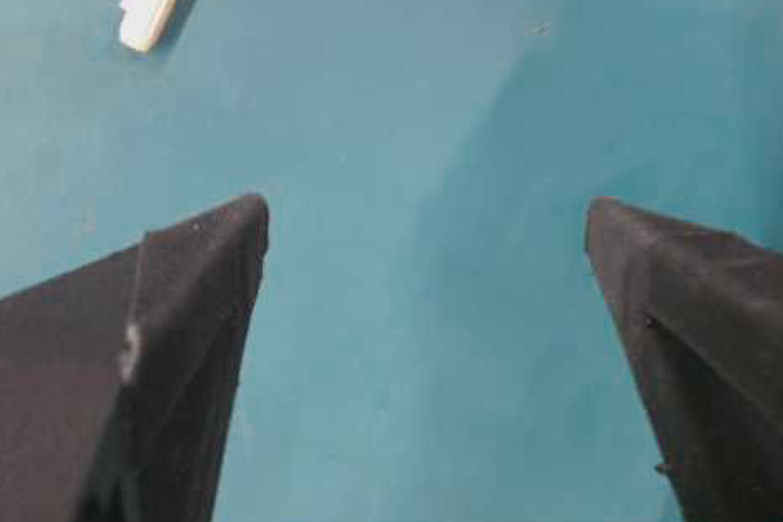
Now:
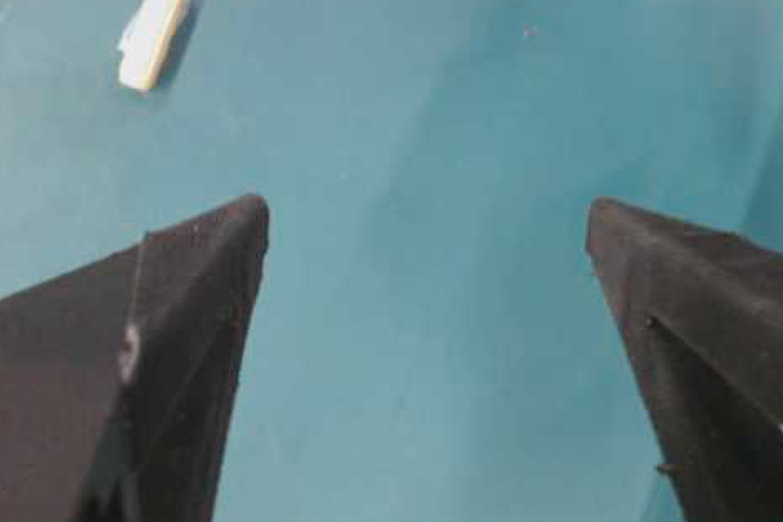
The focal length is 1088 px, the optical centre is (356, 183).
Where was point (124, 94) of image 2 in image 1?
[123, 54]
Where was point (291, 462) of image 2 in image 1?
[270, 452]
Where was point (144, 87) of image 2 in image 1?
[144, 49]
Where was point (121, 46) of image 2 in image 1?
[123, 3]
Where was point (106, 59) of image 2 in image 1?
[106, 16]
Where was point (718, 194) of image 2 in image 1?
[724, 206]
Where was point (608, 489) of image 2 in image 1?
[595, 501]
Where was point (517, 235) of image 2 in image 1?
[519, 232]
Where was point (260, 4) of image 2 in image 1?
out of view
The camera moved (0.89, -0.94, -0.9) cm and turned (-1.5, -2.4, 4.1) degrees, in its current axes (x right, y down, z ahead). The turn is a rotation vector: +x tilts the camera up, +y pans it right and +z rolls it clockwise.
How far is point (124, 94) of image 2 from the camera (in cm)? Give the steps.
Match in image 1: (123, 54)
Lens distortion: small
With the camera's turn undone = (123, 54) rotated by (1.5, 2.4, -4.1) degrees = (160, 42)
Parallax in y = 42 - 94 = -52 px
Pixels from centre = 42 - 183 = -141 px
Depth = (focal length · move down - pixels from centre · move ahead) / parallax = (1088 · (-0.94) - (-141) · (-0.9)) / (-52) = (-1022.72 - 126.9) / (-52) = -1149.62 / (-52) = 22.1 cm
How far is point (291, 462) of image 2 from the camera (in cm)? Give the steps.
Match in image 1: (270, 452)
Lens distortion: small
With the camera's turn undone = (270, 452) rotated by (1.5, 2.4, -4.1) degrees = (334, 425)
Parallax in x = 334 - 291 = 43 px
Pixels from centre = 334 - 356 = -22 px
Depth = (focal length · move right - pixels from centre · move ahead) / parallax = (1088 · 0.89 - (-22) · (-0.9)) / 43 = (968.32 - 19.8) / 43 = 948.52 / 43 = 22.1 cm
